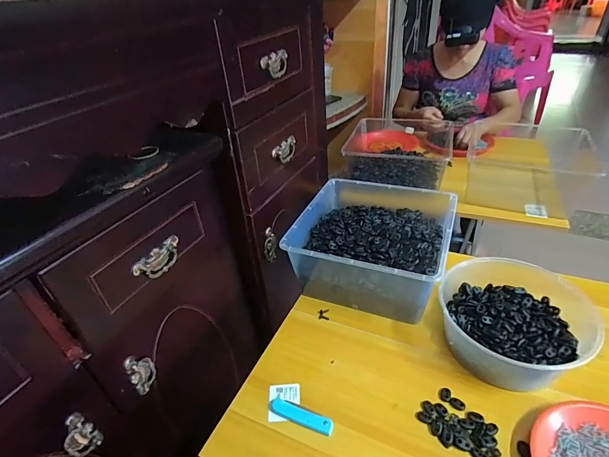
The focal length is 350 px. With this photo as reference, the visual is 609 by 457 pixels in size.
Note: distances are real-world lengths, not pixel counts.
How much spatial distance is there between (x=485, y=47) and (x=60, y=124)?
1.577m

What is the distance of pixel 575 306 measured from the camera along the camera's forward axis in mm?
574

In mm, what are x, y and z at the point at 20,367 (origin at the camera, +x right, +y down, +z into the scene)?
(-327, 159, 403)

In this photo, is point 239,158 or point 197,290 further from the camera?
point 197,290

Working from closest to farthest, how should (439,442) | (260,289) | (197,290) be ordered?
(439,442) < (197,290) < (260,289)

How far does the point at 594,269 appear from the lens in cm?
164.4

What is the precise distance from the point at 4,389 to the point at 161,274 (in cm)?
22.5

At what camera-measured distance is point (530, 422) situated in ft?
1.662

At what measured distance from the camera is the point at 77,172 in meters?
0.394

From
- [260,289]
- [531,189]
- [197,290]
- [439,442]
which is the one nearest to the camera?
[439,442]

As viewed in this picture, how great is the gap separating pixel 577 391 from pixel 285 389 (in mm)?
497

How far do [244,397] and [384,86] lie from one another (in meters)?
1.780

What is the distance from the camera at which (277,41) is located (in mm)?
664

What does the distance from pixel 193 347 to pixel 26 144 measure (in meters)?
0.525

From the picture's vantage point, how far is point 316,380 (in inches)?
23.43

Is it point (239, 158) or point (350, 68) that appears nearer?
point (239, 158)

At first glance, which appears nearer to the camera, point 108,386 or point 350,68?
point 108,386

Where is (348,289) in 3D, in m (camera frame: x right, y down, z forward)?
(0.084, 0.117, 0.674)

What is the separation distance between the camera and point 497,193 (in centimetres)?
104.3

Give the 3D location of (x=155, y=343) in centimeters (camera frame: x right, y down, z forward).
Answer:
(-26.0, 20.0, 61.2)

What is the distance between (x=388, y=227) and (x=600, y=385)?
1.449 ft

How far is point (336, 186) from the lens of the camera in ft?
2.948

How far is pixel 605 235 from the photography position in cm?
169.7
